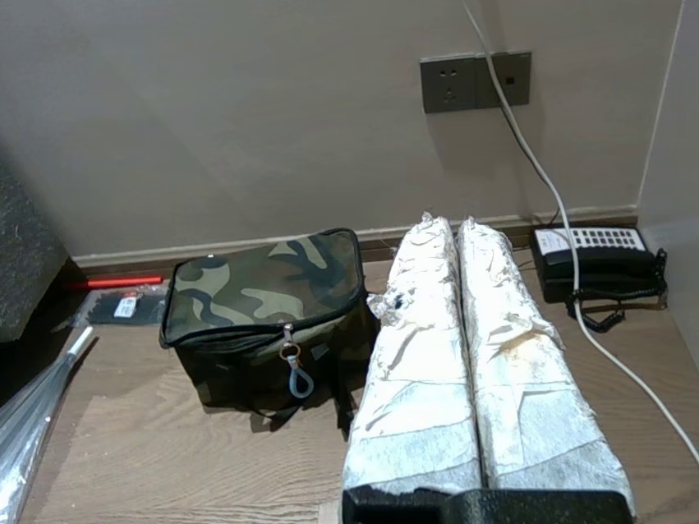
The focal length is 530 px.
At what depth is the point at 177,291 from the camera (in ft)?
2.861

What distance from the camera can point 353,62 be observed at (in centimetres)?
84.2

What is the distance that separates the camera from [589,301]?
90.6cm

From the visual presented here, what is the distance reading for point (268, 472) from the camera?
80.4 centimetres

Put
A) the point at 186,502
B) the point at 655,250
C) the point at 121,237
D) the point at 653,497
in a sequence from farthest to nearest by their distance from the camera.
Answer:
the point at 121,237 > the point at 655,250 > the point at 186,502 > the point at 653,497

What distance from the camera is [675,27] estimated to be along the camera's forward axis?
760 mm

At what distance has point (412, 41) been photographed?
0.812 m

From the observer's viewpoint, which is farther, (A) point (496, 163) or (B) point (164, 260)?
(B) point (164, 260)

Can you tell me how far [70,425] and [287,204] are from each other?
53.1 cm

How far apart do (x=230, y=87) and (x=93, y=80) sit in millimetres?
218

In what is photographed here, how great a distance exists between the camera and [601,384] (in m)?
0.797

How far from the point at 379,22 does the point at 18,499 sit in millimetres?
900

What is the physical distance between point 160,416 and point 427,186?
0.615m

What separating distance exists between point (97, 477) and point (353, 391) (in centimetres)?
41.5

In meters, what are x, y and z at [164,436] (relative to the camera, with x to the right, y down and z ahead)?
(-0.297, 0.284, 0.886)

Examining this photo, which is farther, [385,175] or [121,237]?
[121,237]

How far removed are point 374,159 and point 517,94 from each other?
270 mm

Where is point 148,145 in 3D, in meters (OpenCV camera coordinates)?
(-0.350, -0.203, 0.975)

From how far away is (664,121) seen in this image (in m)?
0.835

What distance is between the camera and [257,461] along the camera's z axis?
0.819 meters

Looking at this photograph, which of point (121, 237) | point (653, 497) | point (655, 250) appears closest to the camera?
point (653, 497)

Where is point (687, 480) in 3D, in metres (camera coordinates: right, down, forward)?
(0.460, 0.298, 0.666)

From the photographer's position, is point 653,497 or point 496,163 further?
point 496,163
